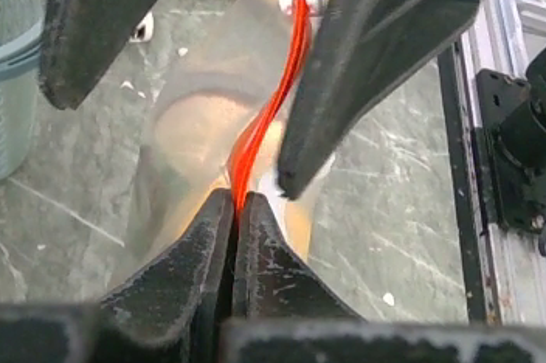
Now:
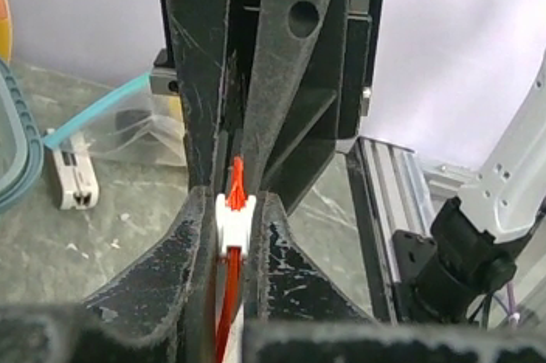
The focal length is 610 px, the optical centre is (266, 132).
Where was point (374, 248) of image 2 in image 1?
[455, 89]
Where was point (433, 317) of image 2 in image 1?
[516, 168]
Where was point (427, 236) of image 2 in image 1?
[516, 77]
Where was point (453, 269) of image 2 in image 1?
[544, 117]
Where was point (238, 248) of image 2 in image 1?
moved
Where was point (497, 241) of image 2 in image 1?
out of view
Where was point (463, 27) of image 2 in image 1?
out of view
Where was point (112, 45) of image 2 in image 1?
out of view
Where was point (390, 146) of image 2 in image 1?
out of view
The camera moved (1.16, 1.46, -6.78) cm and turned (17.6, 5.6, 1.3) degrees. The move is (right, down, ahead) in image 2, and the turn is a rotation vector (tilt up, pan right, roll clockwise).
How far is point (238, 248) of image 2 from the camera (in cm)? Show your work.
Match in image 1: it moved, so can't triangulate
Estimated depth ≈ 10.6 cm
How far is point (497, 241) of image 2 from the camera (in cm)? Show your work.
Match in image 1: out of view, so can't triangulate
Estimated depth ≈ 57.2 cm
